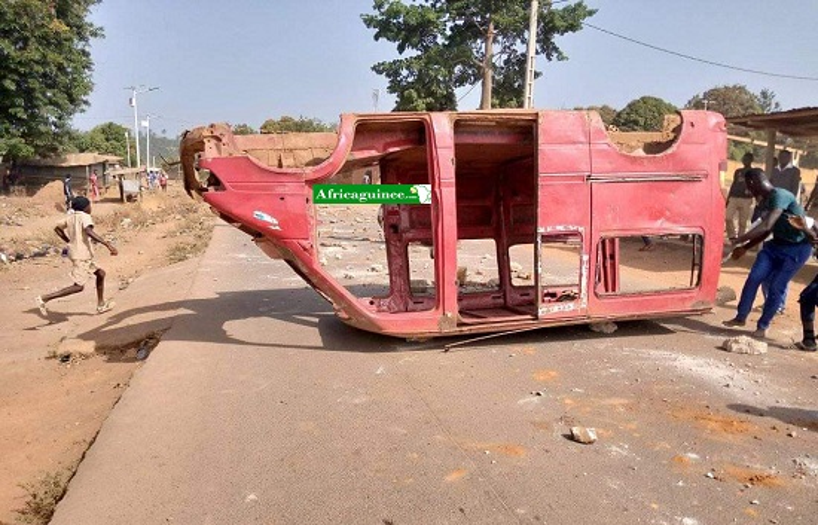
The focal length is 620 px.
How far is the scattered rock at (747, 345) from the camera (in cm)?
527.9
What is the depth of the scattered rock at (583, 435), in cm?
354.1
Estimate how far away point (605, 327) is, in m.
5.88
